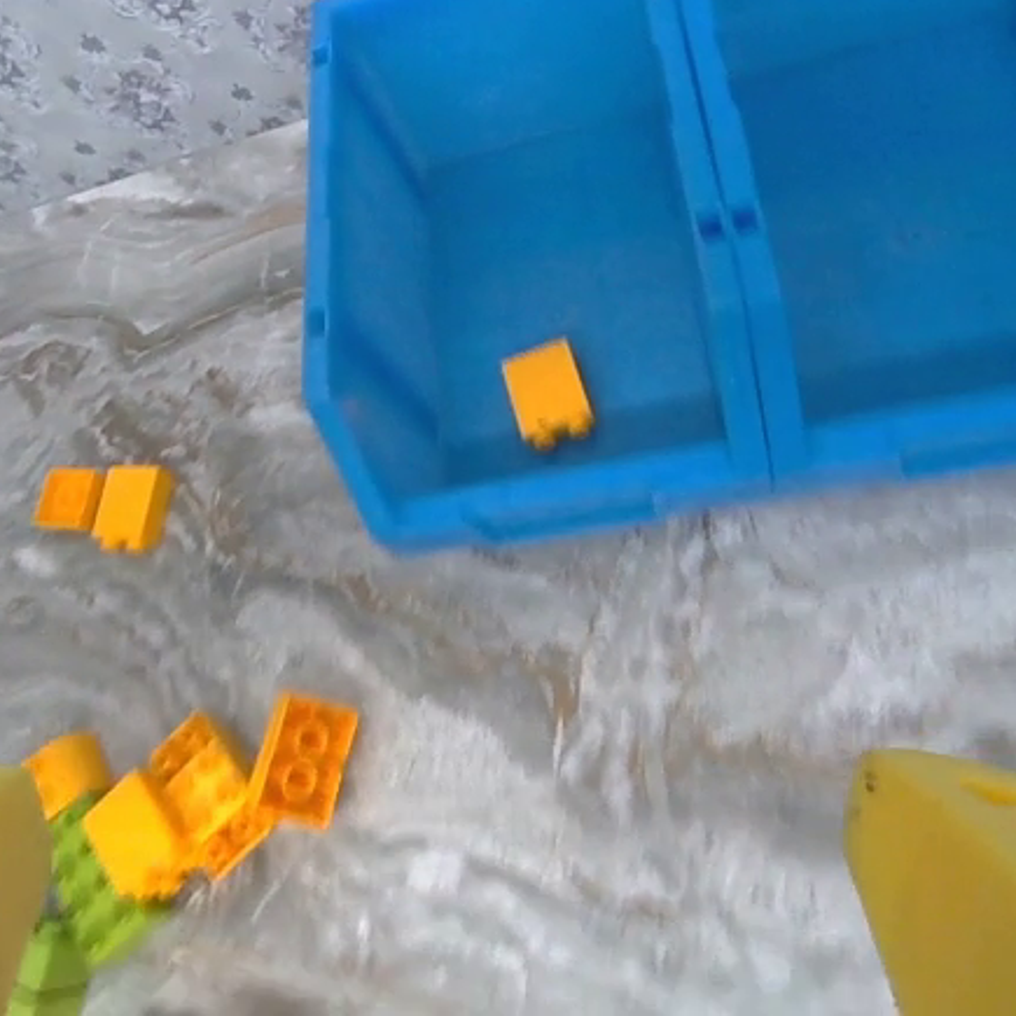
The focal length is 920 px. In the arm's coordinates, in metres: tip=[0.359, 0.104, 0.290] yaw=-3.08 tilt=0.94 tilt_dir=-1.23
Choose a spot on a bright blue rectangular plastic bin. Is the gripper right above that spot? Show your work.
Bright blue rectangular plastic bin: at (512, 185)
Going straight down, the gripper lands at: (716, 864)
Gap right in the picture ~ -0.054 m
Gap up in the picture ~ 0.319 m
Picture right, in the arm's axes = (cos(yaw), sin(yaw)) = (cos(-3.08), sin(-3.08)) = (-0.998, -0.062)
Picture up, in the arm's axes = (-sin(yaw), cos(yaw)) = (0.062, -0.998)
Move = gap right * picture right + gap up * picture up = -0.054 * (-0.998, -0.062) + 0.319 * (0.062, -0.998) = (0.074, -0.315) m
Target = tip + move = (0.359, 0.104) + (0.074, -0.315) = (0.433, -0.211) m
Length of the move = sqrt(0.074**2 + (-0.315)**2) = 0.324 m
Lined up (within 0.02 m)? 0.324 >= 0.02, so no
